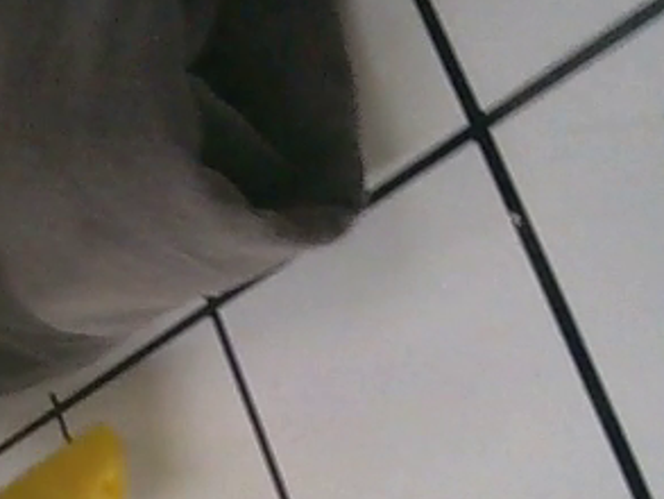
[INFO] the spot at (336, 26) → the grey t-shirt at (66, 91) length: 67mm
[INFO] camera range to the spot at (309, 391): 243mm
[INFO] measured depth of the grey t-shirt at (66, 91): 198mm
[INFO] the spot at (615, 330) compared to the spot at (402, 354), nearer: The spot at (615, 330)
[INFO] distance from the spot at (402, 354) to the spot at (309, 391): 33mm
[INFO] the spot at (445, 19) distance from the spot at (381, 173): 37mm
[INFO] lens-to-spot at (336, 26) distance: 224mm
